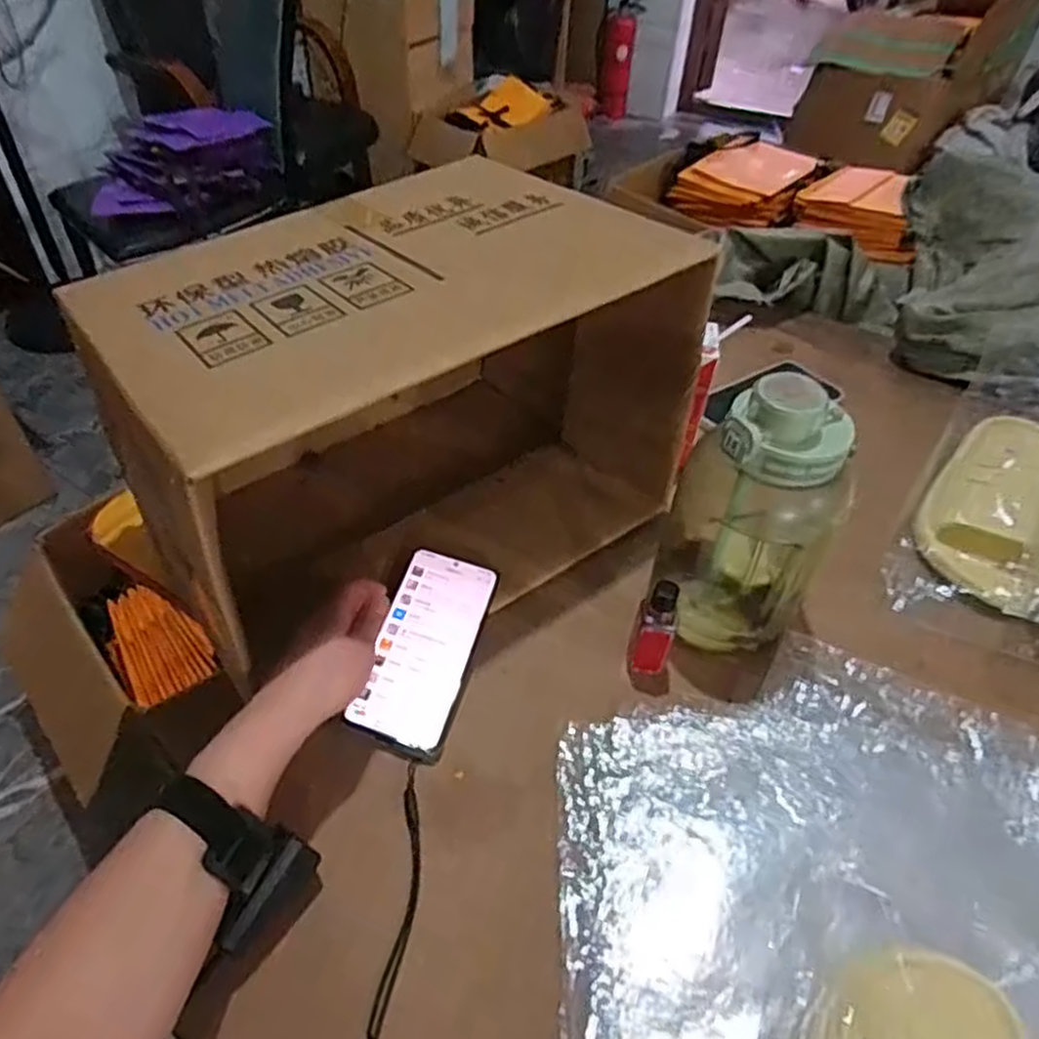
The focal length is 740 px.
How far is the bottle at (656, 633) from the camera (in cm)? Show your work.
Edges: (669, 579), (641, 676)
Physical span ~ 7.3 cm
Span in pixels = sqrt((669 - 641)**2 + (676 - 579)**2) = 101 px
Depth = focal length * physical span / span in pixels = 740 * 7.3 / 101 = 53.5 cm
